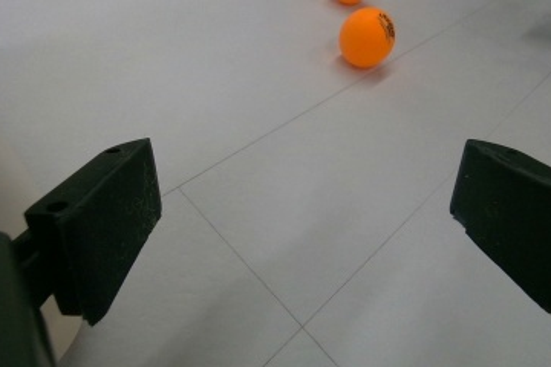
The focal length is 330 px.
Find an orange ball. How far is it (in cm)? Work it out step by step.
Location: (366, 35)
Edges: (340, 38), (394, 38)
Apparent span = 394 - 340 = 54 px
True span ~ 3.7 cm
Depth = focal length * true span / apparent span = 330 * 3.7 / 54 = 22.6 cm
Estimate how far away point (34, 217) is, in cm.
6.0
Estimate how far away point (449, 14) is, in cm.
32.6
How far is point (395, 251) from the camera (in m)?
0.16
